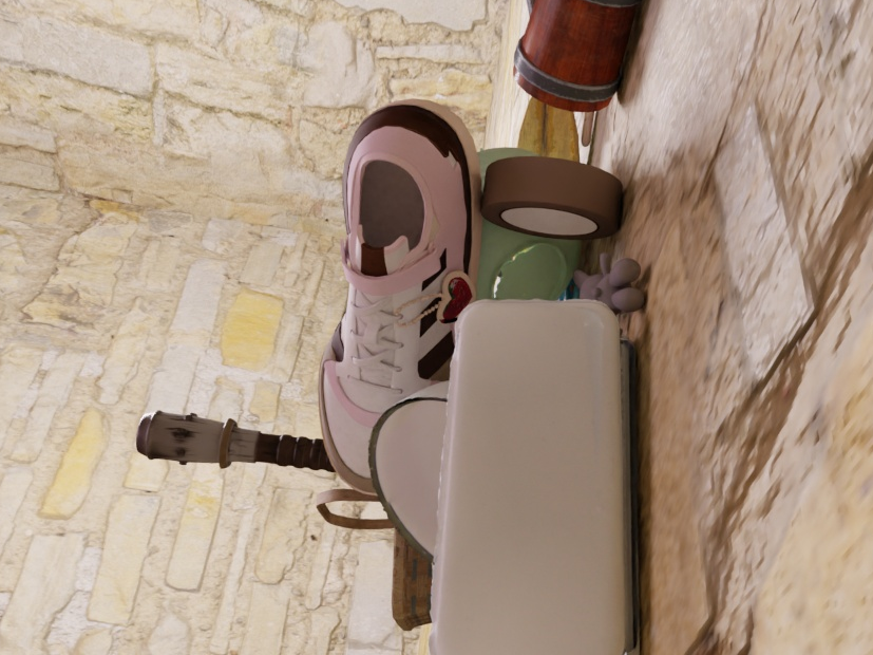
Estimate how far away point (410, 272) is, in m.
0.601
